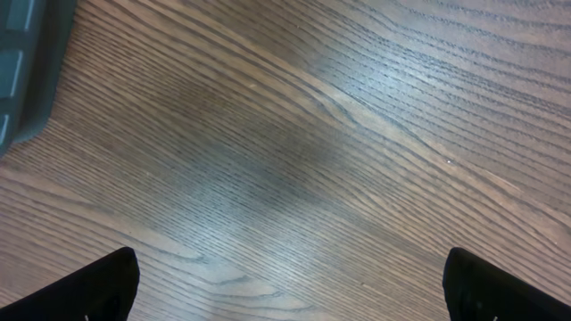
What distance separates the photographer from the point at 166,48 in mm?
189

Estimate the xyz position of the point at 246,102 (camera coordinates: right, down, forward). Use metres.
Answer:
(-0.028, -0.040, 0.197)

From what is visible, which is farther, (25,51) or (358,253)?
(358,253)

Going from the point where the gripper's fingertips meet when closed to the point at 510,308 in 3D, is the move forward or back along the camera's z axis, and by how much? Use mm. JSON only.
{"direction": "back", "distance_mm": 33}

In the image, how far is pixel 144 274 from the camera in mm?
244

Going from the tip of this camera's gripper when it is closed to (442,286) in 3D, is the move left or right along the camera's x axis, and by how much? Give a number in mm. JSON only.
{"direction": "right", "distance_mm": 49}

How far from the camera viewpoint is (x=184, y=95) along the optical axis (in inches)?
7.79

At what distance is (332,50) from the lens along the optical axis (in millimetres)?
186

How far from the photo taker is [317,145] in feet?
0.67

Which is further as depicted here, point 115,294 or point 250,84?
point 250,84

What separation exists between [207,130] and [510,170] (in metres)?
0.22

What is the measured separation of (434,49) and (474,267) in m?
0.15

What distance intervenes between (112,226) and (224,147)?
0.12m

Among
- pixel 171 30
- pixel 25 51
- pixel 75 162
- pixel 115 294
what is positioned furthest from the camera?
pixel 75 162

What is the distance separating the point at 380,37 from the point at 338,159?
0.08m

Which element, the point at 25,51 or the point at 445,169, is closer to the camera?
the point at 25,51

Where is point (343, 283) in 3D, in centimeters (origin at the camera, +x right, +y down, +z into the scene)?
(4.7, 10.1, 23.8)

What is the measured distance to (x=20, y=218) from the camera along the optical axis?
233mm

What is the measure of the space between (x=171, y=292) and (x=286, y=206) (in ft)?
0.43

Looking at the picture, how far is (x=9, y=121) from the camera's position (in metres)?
0.15

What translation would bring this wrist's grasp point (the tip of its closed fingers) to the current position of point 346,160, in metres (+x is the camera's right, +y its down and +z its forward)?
(0.043, -0.035, 0.111)

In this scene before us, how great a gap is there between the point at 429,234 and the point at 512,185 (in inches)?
2.67

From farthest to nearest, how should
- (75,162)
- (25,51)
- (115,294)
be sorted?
(75,162)
(25,51)
(115,294)

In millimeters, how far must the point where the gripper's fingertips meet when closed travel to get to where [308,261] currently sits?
147

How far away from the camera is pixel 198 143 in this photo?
208 millimetres

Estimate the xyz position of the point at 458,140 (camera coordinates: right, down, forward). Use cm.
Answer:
(11.8, -1.4, 19.9)

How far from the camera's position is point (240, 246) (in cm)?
23.2
